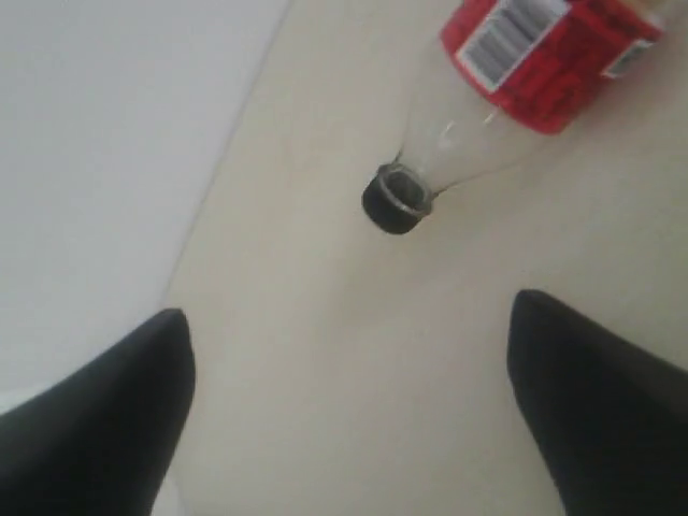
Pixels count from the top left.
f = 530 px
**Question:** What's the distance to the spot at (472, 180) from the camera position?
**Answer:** ~10.5in.

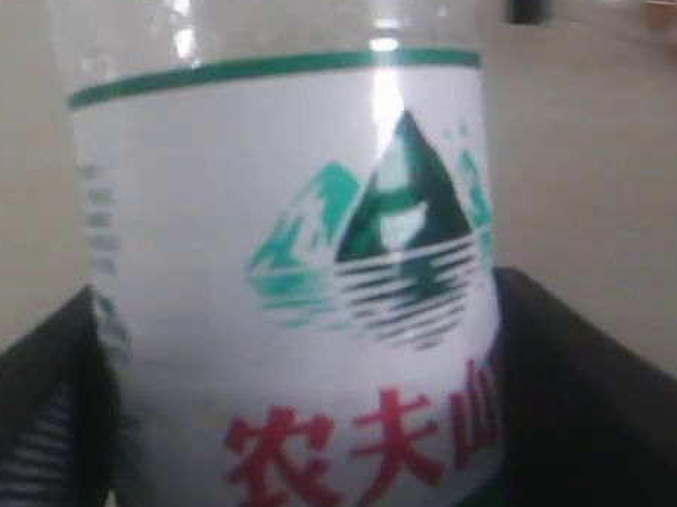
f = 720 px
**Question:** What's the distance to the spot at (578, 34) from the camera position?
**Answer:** ~15.8in.

